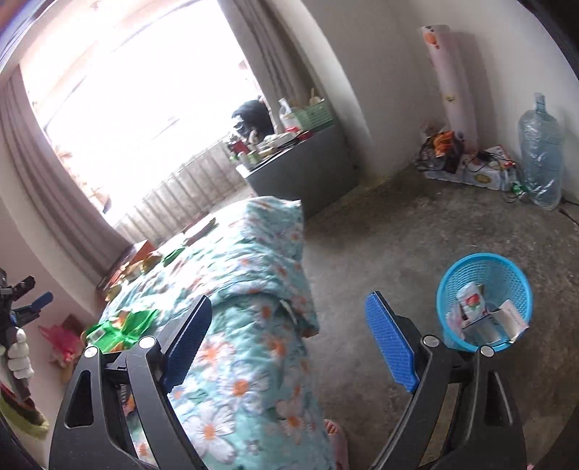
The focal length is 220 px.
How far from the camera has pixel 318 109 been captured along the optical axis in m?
1.055

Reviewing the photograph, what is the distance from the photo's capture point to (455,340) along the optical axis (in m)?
0.309

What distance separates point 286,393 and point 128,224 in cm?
275.8

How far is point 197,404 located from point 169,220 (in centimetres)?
252.9

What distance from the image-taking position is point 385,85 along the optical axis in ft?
2.990

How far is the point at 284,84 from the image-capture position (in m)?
1.137

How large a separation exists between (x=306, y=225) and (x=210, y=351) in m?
1.063

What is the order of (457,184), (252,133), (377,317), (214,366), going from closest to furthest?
(377,317), (214,366), (457,184), (252,133)

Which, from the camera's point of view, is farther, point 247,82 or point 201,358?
point 247,82

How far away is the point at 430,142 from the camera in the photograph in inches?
35.11

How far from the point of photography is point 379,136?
1.057 meters

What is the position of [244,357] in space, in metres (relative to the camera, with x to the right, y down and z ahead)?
(-0.047, 0.132, 0.221)

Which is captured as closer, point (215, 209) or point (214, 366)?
point (214, 366)

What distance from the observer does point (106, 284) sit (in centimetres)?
103.5

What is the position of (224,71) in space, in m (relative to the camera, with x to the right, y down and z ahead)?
(-0.693, -1.858, 1.871)

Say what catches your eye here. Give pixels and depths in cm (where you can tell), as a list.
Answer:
- concrete floor [380, 253]: 85.0 cm
- blue mesh bin [521, 289]

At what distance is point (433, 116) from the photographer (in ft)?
3.466

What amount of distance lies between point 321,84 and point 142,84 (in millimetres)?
2020
